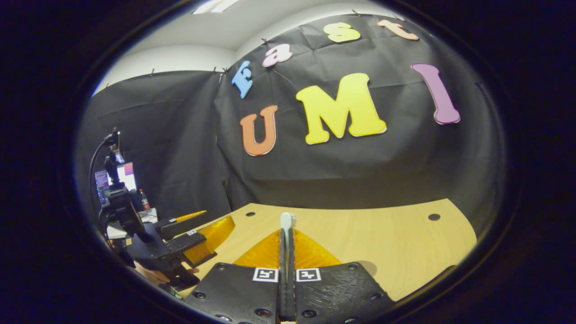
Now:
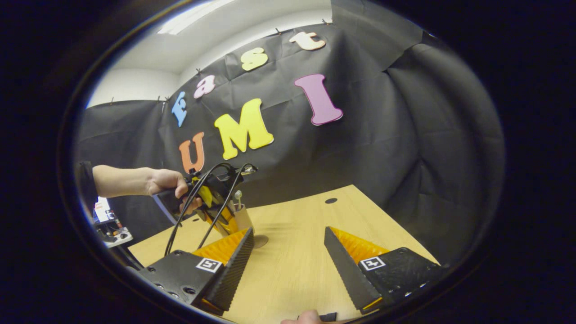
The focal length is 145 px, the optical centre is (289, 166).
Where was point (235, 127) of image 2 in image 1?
[329, 103]
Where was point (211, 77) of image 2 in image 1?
[285, 46]
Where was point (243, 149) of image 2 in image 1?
[338, 134]
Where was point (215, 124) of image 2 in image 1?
[297, 96]
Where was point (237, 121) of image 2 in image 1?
[333, 97]
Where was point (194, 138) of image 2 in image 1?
[262, 112]
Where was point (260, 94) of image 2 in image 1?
[362, 69]
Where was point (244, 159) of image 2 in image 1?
[338, 148]
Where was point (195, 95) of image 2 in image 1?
[264, 63]
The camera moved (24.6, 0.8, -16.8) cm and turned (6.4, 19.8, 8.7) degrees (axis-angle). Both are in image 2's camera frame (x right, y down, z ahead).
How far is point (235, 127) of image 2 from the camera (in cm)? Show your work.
Match in image 1: (329, 103)
Lens distortion: too large to triangulate
Depth by eye ≈ 77.1 cm
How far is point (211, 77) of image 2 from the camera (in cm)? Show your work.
Match in image 1: (285, 46)
Lens distortion: too large to triangulate
Depth by eye ≈ 82.4 cm
